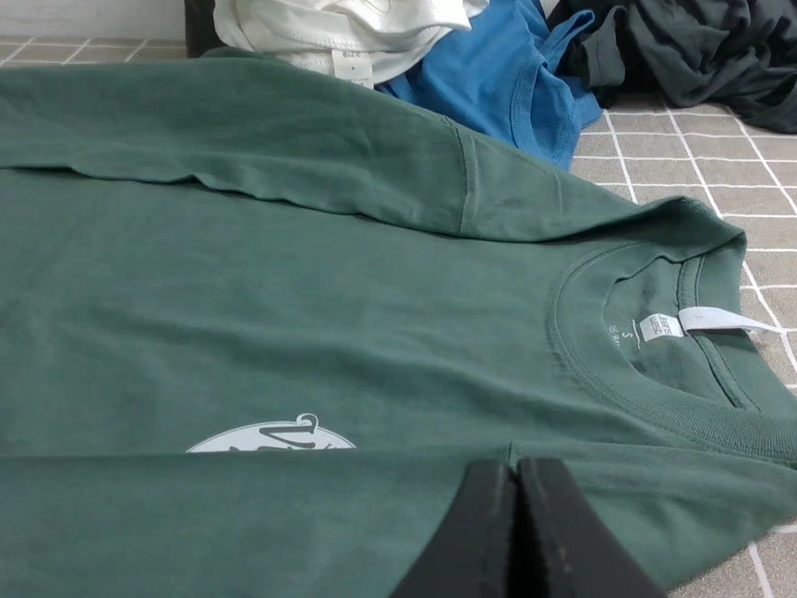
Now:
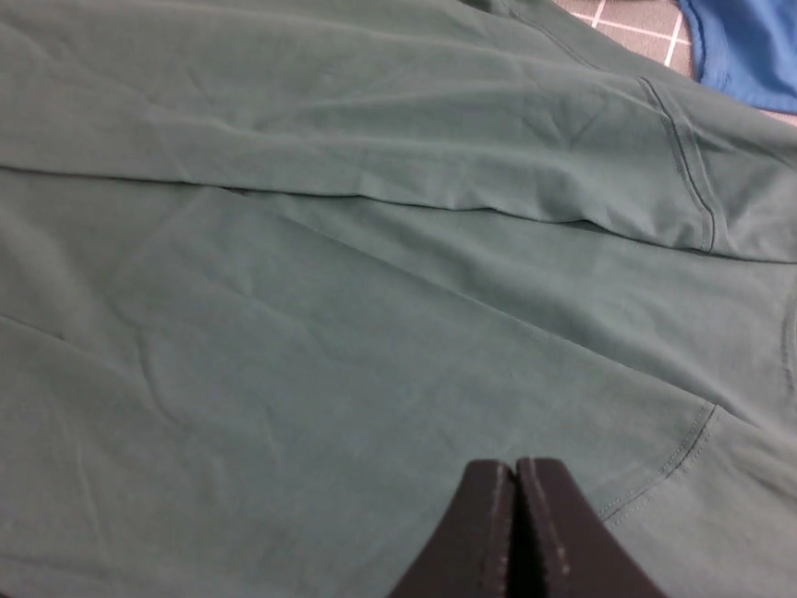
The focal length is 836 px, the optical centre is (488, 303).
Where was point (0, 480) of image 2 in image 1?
out of view
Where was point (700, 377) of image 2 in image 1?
[478, 375]
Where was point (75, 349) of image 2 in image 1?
out of view
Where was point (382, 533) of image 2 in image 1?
[176, 579]
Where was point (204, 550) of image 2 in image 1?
out of view
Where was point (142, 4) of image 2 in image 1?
out of view
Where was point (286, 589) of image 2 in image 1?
out of view
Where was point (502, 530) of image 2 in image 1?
on the gripper
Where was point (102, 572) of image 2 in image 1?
out of view
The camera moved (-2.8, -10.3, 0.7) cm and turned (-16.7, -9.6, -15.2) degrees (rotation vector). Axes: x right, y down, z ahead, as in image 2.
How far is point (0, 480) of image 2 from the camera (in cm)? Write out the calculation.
Same point in image 1: out of view, so can't triangulate
Depth by eye ≈ 30.5 cm
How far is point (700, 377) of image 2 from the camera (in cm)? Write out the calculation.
Same point in image 1: (478, 375)
Lens distortion: small
Without the rotation = (478, 375) rotated by (16.7, 9.6, 15.2) degrees = (633, 144)
Parallax in y = 144 − 377 = -233 px
Pixels from centre = 144 − 303 = -159 px
Depth = (focal length × move down − pixels from centre × move ahead) / parallax = (836 × (-10.3) − (-159) × 0.7) / (-233) = (-8610.8 − (-111.3)) / (-233) = -8499.5 / (-233) = 36.5 cm
